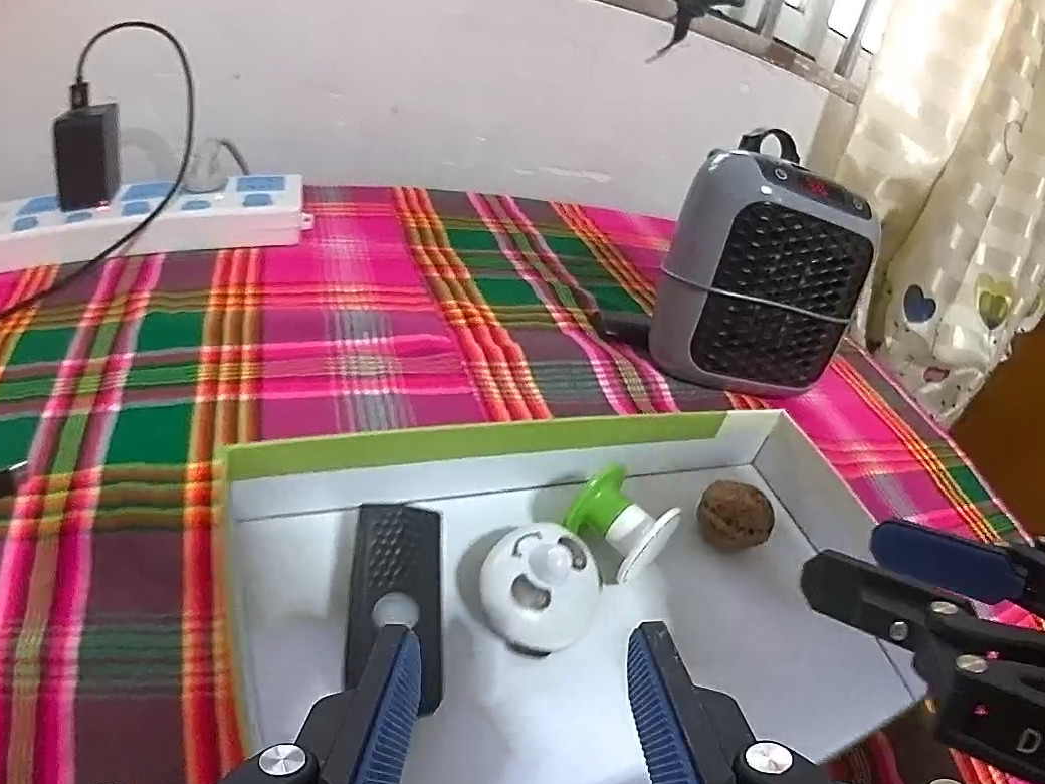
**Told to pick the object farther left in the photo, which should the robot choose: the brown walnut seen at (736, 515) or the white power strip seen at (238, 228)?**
the white power strip

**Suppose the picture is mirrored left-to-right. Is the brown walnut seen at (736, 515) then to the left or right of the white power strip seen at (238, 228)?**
left

